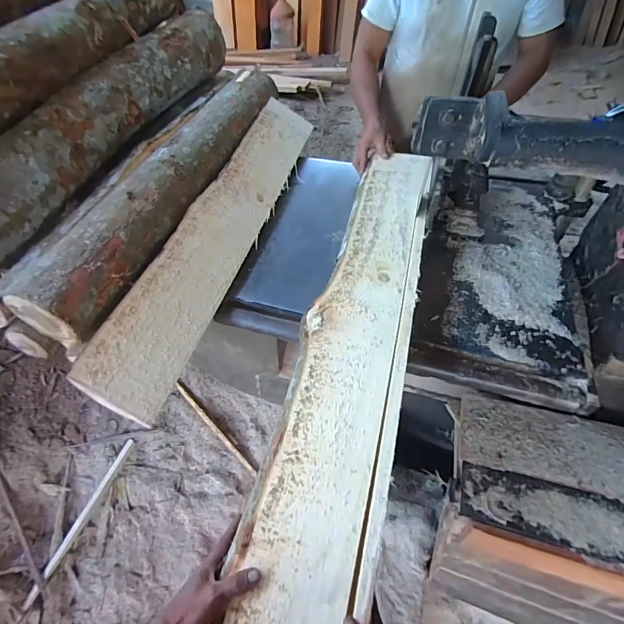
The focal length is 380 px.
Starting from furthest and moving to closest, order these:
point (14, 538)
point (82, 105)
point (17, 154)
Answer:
point (14, 538) > point (82, 105) > point (17, 154)

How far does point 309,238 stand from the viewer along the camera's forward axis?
40.96 inches

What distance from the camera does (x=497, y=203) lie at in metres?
1.145

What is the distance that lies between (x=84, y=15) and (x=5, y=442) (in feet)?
4.135

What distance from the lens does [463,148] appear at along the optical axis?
28.31 inches

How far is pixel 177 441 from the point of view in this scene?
4.179 ft

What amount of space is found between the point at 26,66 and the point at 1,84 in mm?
77

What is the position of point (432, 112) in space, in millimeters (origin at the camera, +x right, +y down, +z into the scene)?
(206, -355, 693)

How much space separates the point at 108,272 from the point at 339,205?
2.144ft

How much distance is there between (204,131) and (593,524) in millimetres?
1285

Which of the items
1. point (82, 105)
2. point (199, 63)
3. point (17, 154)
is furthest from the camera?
point (199, 63)

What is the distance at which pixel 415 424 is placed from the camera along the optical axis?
1.603m

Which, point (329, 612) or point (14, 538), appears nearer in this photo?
point (329, 612)

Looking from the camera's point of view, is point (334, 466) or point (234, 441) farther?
point (234, 441)

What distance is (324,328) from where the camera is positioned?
2.413ft

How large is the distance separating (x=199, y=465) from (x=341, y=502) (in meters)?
0.868

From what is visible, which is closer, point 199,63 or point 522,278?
point 522,278

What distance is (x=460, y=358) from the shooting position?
32.69 inches

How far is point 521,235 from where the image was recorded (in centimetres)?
104.2

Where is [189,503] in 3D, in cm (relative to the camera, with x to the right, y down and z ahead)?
(-40.6, 61.2, 122.1)

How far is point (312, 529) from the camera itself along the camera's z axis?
53.5 centimetres

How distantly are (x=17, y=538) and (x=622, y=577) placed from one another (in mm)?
1442

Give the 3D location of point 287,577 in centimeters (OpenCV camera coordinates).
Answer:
(-3.6, 33.5, 50.0)
